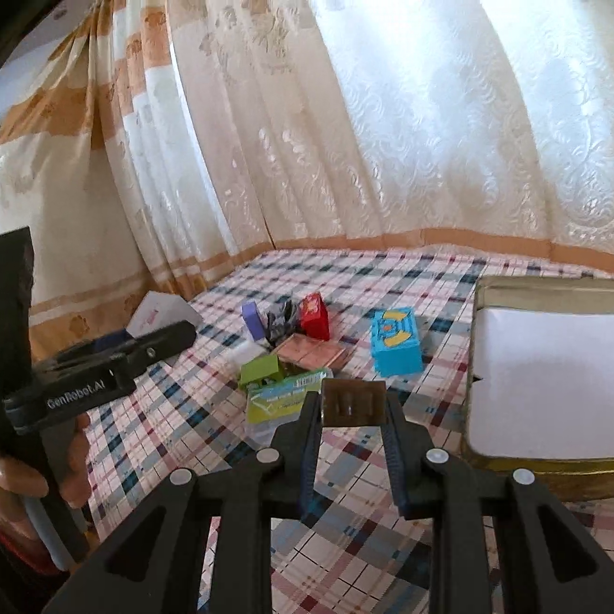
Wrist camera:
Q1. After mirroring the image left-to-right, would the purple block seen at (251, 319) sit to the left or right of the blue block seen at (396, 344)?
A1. Right.

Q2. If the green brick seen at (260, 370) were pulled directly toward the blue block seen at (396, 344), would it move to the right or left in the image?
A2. Right.

